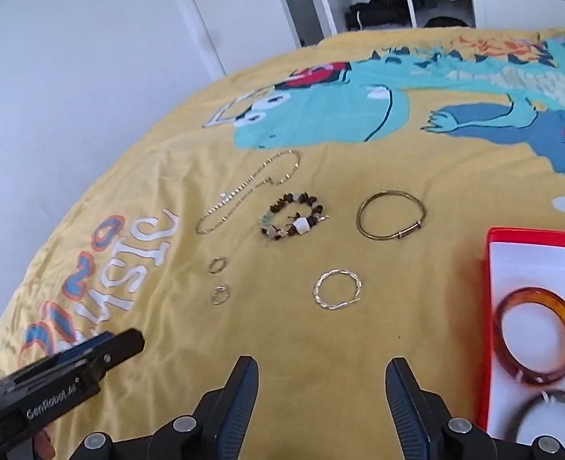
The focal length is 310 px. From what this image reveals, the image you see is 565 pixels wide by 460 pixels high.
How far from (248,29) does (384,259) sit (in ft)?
6.69

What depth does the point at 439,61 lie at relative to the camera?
1.922 ft

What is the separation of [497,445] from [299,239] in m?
0.27

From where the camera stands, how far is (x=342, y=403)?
0.601 feet

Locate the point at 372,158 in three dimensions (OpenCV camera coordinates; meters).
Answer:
(0.108, -0.090, 0.370)

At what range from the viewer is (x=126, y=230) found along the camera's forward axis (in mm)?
470

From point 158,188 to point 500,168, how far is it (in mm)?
510

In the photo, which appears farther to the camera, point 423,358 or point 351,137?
point 351,137

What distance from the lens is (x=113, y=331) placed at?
308mm

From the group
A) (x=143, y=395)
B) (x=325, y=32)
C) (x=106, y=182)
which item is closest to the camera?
(x=143, y=395)

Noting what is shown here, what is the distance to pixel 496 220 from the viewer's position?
9.50 inches

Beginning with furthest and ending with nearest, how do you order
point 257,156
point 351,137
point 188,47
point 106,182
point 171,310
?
point 188,47 → point 106,182 → point 257,156 → point 351,137 → point 171,310

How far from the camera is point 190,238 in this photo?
0.39 metres

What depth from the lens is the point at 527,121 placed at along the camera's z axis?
0.33m

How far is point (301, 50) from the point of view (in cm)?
103.4

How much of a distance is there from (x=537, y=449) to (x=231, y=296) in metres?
0.28

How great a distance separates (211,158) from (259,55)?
1.70 m

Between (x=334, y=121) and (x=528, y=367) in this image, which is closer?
(x=528, y=367)

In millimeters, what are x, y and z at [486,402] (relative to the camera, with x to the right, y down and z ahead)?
(112, 91, 126)

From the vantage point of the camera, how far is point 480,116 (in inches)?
14.53

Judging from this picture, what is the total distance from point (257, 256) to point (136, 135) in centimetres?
182.2

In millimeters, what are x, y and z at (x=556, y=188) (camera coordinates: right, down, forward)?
(279, -59, 234)

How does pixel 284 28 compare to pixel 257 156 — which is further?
pixel 284 28
